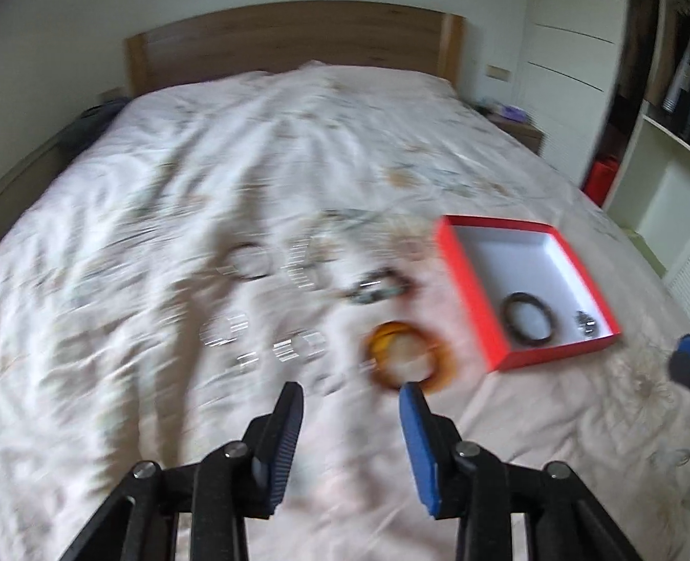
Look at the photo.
**Distance of the point at 478,307 from the lens, in centimetres?**
About 29.1 centimetres

**Could you tell me how far apart the point at 496,288 and the wooden headboard near 295,40 really are, in centimetres?**
About 164.9 centimetres

**How far does the wooden headboard near 295,40 lie from the point of view of this shot, in centimetres?**
About 129.1 centimetres

**How far back from the lens is the red box near 474,296, in centimetres?**
About 29.8 centimetres

**What's the 3D distance the point at 487,251 to the red box near 474,296, in centimetres?**
About 13.8 centimetres

**please estimate depth for the point at 496,288
(in centimetres)**
About 36.0 centimetres

**Compare the point at 471,241 with the point at 530,122: which one is closer to the camera?**
The point at 471,241

**Estimate the extra distance from the camera to the point at 487,251 compared with the point at 427,313. (in centimetres)**
About 7.1 centimetres

